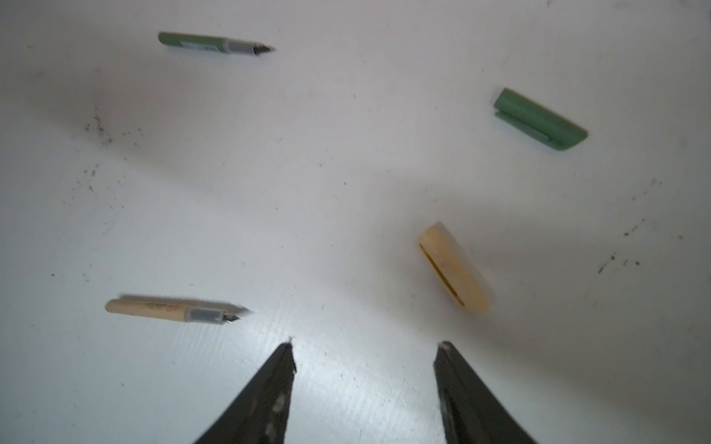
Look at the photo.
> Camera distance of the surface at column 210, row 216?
20.7 centimeters
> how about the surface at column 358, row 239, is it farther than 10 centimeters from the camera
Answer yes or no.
yes
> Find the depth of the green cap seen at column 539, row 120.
16.0 centimeters
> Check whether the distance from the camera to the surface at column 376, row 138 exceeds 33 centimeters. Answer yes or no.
no
